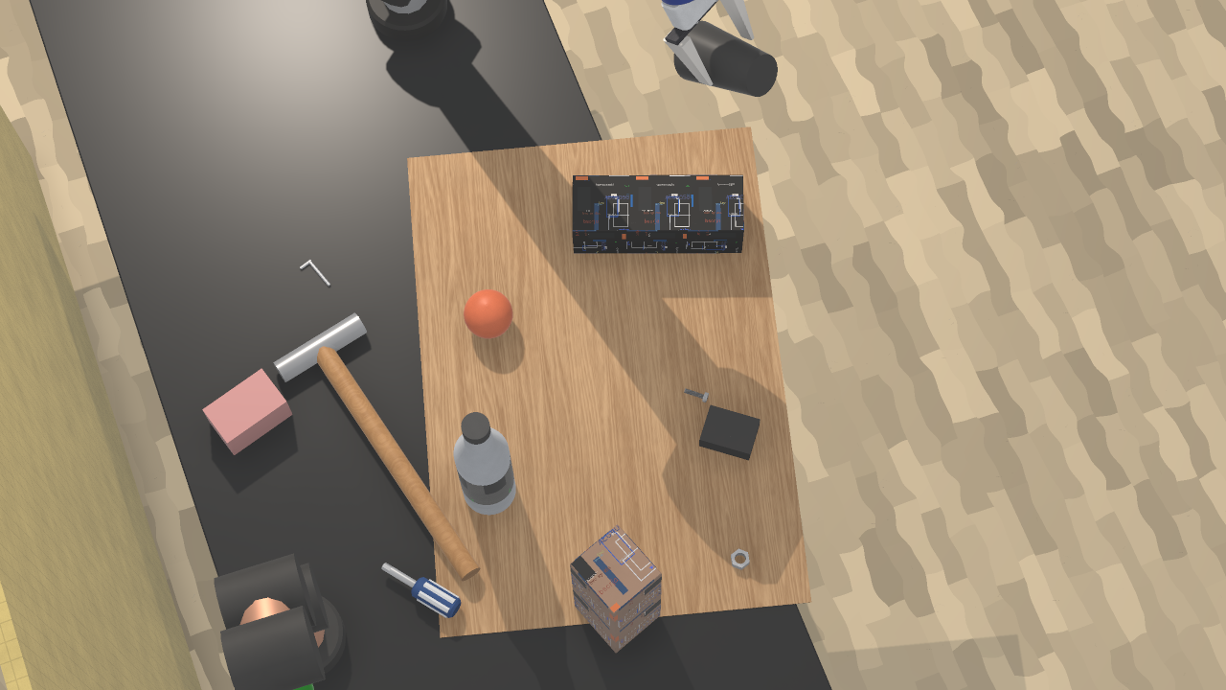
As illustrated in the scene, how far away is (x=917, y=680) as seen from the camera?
10.450ft

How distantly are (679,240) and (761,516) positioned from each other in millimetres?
335

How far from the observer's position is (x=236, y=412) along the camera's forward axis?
8.365ft

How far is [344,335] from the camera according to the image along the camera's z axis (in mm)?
2602

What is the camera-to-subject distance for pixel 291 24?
9.092 feet

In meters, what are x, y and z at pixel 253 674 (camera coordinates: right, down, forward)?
(-0.326, 0.298, 2.046)

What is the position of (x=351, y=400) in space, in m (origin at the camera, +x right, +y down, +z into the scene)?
(-0.297, 0.063, 2.575)

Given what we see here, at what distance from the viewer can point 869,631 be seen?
3211 millimetres

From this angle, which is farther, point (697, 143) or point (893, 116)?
point (893, 116)

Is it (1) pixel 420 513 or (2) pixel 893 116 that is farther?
(2) pixel 893 116

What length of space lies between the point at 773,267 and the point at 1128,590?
0.703 m

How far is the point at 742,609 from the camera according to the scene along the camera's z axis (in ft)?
8.240

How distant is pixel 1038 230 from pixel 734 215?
0.963m

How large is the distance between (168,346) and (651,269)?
570mm

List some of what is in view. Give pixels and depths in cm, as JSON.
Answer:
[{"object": "box", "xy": [657, 214], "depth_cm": 260.2}, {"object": "ball", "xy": [488, 313], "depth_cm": 257.7}]

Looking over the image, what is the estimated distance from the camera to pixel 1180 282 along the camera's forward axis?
3.388 meters

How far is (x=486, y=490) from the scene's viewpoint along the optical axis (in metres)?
2.460

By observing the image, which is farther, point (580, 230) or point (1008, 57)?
point (1008, 57)
